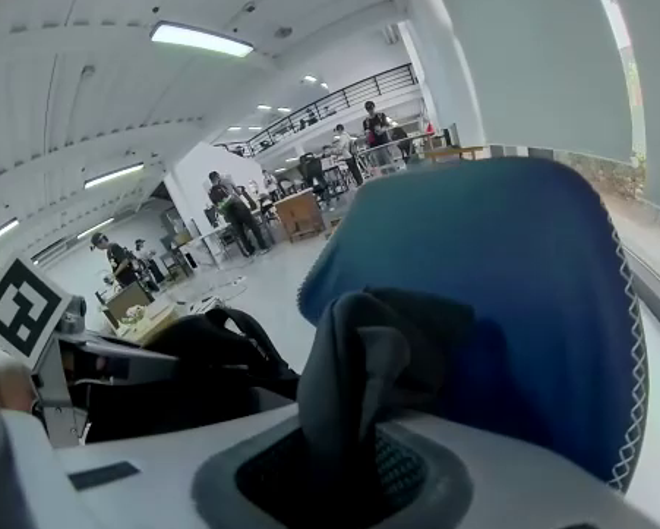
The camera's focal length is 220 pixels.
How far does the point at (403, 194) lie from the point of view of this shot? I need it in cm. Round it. About 22 cm from the camera.
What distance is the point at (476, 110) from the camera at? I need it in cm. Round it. About 148 cm.
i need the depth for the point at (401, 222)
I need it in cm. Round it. I'd say 22 cm.
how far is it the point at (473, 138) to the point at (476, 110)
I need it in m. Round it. They're about 0.24 m apart.
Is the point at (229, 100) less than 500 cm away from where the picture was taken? Yep.
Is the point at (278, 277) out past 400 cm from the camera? Nope.
